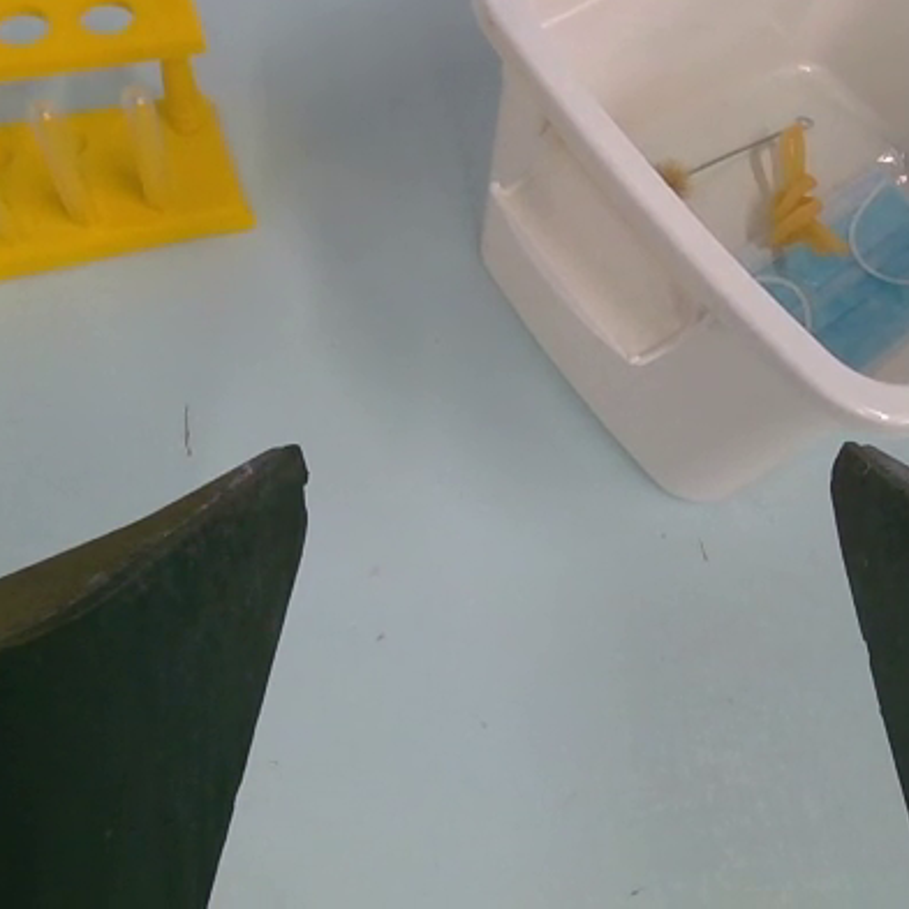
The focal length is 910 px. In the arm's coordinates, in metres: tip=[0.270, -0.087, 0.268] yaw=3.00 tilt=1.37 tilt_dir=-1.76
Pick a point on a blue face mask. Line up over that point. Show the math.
Blue face mask: at (873, 297)
Where the gripper would land: (433, 687)
Gap right in the image ≈ 0.233 m
Gap up in the image ≈ 0.215 m
Image right, in the arm's axes = (cos(yaw), sin(yaw)) = (cos(3.00), sin(3.00)) = (-0.990, 0.141)
Image up, in the arm's axes = (-sin(yaw), cos(yaw)) = (-0.141, -0.990)
Move = gap right × image right + gap up × image up = 0.233 × (-0.990, 0.141) + 0.215 × (-0.141, -0.990) = (-0.261, -0.180) m
New position = tip + move = (0.270, -0.087) + (-0.261, -0.180) = (0.009, -0.267) m
Distance to move = √((-0.261)² + (-0.180)²) = 0.317 m
Lined up already (within 0.02 m)? 0.317 ≥ 0.02, so no
